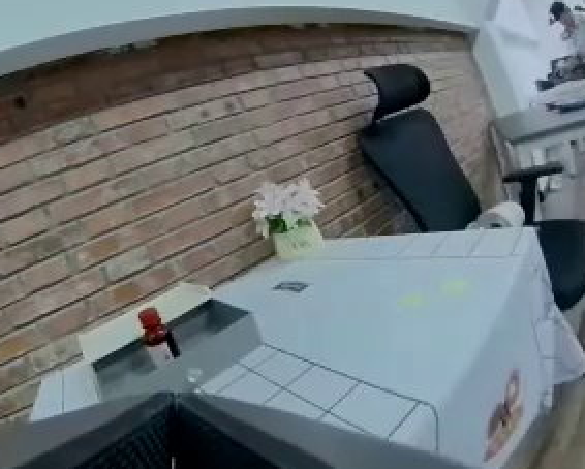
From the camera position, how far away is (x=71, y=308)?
56.1 cm

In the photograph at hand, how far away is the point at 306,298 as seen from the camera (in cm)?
58.2

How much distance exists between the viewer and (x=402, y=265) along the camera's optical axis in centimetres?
58.6

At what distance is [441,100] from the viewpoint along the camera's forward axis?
175.6 cm

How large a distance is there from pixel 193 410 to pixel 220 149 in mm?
821

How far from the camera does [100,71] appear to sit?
638mm

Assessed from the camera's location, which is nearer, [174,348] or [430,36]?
[174,348]

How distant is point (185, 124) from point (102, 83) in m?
0.244

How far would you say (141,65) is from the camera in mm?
710

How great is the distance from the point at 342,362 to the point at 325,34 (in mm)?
1248

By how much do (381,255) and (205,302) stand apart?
1.194 ft

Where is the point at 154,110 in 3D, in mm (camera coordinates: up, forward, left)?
(331, 725, 338)

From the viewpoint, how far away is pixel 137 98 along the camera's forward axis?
698 mm

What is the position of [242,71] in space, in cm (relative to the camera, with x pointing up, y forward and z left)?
(50.6, 91.6, 12.6)

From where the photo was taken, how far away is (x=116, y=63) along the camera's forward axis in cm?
66.7

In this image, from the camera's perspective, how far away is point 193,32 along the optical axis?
2.539ft

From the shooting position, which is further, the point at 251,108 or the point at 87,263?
the point at 251,108

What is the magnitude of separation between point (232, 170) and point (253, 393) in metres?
0.637

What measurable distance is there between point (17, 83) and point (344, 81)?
111.5 centimetres

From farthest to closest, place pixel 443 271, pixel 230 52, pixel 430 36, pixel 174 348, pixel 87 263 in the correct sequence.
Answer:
pixel 430 36, pixel 230 52, pixel 87 263, pixel 443 271, pixel 174 348

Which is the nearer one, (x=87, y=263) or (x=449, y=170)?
(x=87, y=263)

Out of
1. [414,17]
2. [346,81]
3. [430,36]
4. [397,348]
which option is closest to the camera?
[397,348]

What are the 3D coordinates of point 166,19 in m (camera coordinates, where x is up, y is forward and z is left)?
(0.536, 0.640, 0.266)
